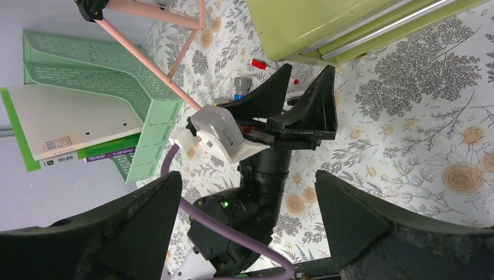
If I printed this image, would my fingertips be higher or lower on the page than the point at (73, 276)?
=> Higher
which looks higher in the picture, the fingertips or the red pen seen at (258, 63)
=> The red pen seen at (258, 63)
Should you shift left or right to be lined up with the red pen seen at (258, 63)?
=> Right
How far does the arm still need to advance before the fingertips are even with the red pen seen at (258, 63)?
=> 34.2 centimeters
